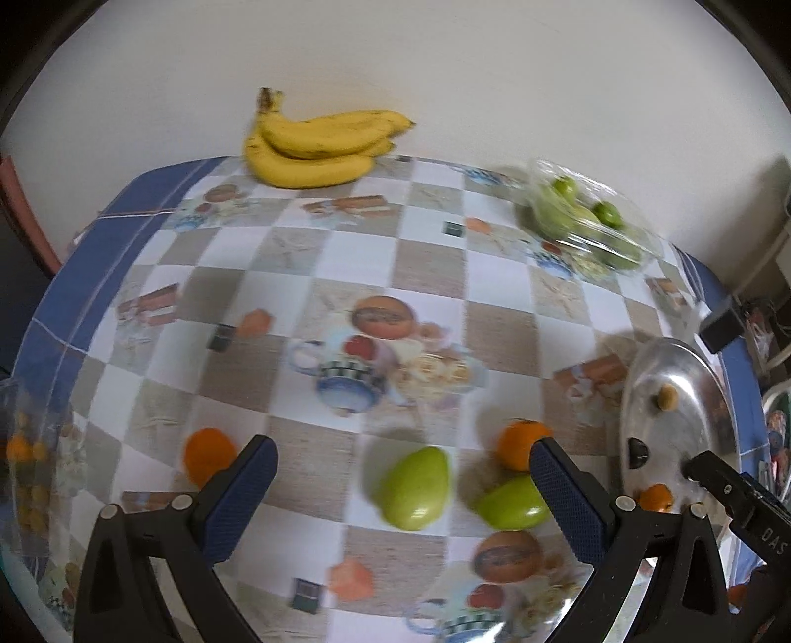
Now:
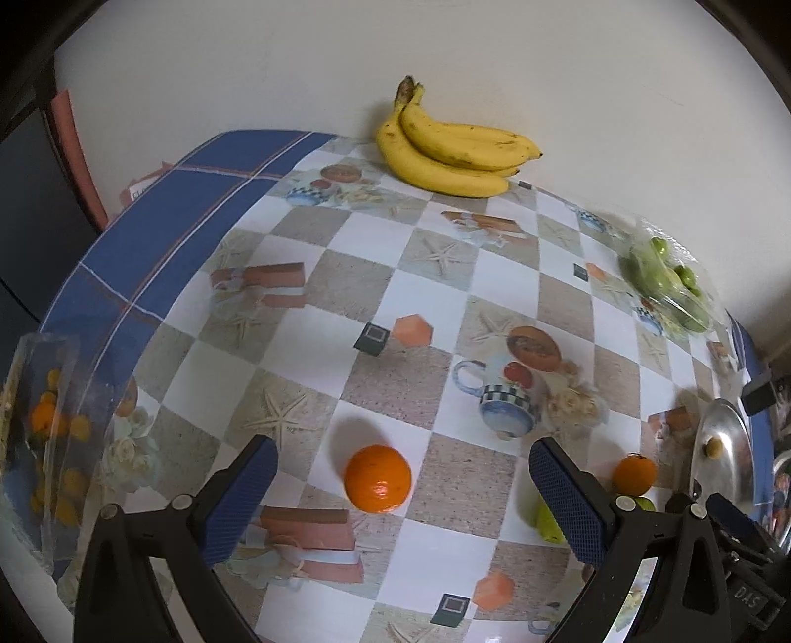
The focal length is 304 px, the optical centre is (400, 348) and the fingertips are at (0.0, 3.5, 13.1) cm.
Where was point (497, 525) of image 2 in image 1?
[340, 507]
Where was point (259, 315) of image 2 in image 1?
[145, 335]
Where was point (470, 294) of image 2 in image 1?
[314, 277]
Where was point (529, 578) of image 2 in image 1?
[393, 569]
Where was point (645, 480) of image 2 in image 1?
[527, 449]
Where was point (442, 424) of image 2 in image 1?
[277, 406]
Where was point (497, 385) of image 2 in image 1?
[333, 361]
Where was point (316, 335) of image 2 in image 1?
[181, 343]
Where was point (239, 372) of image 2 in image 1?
[132, 384]
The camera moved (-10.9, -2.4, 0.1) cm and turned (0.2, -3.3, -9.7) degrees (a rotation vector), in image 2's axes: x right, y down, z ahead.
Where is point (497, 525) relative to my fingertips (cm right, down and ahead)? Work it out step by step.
Same point in image 1: (340, 507)
Lens distortion: too large to triangulate
Estimated depth ~ 17.2 cm
Right of the camera ~ 6.5 cm
Down from the camera ~ 11.9 cm
Offset = (right, down, depth) - fingertips = (6.5, 11.9, 17.2) - (0.0, 3.5, 13.1) = (6.5, 8.4, 4.1) cm
Between the fingers? no
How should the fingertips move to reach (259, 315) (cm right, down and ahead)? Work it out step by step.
Same point in image 1: (145, 335)
Lens distortion: too large to triangulate
Estimated depth ~ 22.3 cm
Right of the camera ~ -11.2 cm
Down from the camera ~ -2.6 cm
Offset = (right, down, depth) - fingertips = (-11.2, -2.6, 22.3) - (0.0, 3.5, 13.1) = (-11.2, -6.1, 9.2) cm
Between the fingers? no
